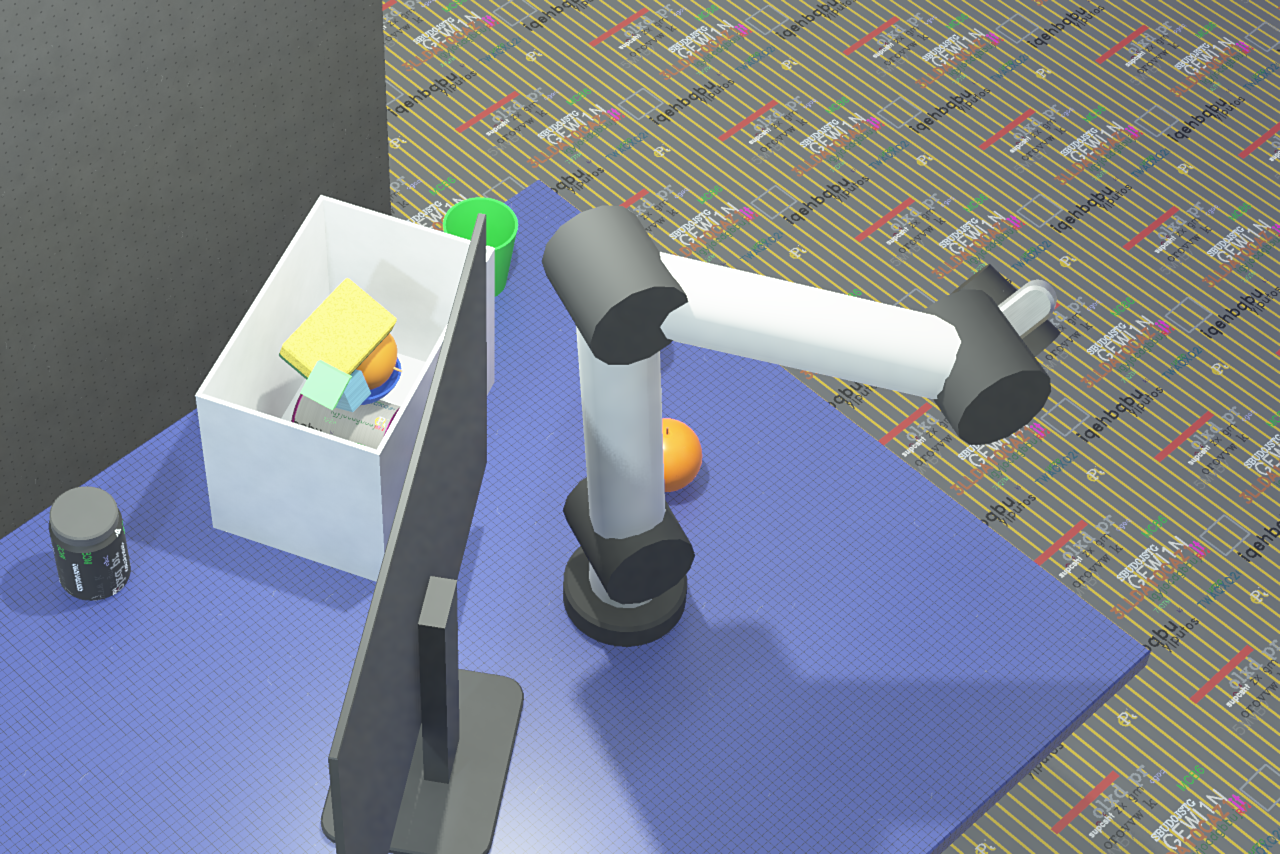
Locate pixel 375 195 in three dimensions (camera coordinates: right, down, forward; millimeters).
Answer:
(-345, -302, 3528)

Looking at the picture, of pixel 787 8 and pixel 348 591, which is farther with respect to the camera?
pixel 787 8

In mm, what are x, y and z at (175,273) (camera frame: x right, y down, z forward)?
(-568, -188, 3310)

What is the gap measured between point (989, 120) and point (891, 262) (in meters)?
0.386

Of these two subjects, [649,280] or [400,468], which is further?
[400,468]

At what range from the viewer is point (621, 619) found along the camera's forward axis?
9.139ft

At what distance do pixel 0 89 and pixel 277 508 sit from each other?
546 mm

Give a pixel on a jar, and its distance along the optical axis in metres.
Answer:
(89, 543), 2.737 metres

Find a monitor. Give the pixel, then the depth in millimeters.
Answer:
(414, 636), 2474 millimeters

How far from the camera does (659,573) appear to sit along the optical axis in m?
2.736

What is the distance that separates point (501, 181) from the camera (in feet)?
14.752

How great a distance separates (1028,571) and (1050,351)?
4.816ft

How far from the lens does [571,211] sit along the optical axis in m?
3.194

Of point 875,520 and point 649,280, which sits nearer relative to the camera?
point 649,280

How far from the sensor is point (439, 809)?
8.739ft

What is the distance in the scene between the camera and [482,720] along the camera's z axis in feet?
8.959

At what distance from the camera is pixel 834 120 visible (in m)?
4.621

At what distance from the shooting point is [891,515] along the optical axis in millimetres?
2929

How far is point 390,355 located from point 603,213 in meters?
0.506
